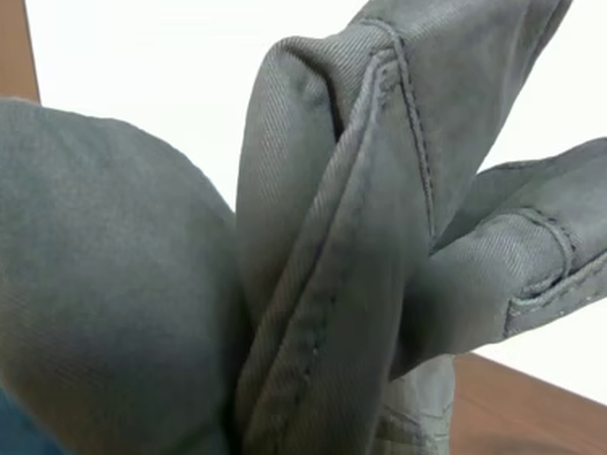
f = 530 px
Of the spot at pixel (154, 86) and the spot at pixel (263, 33), the one nearer the lens is the spot at pixel (263, 33).
The straight-line distance between the spot at pixel (220, 163) and the spot at pixel (531, 426) is 37.3 cm.
The scene depth at the spot at pixel (296, 23) is 41.9 cm.
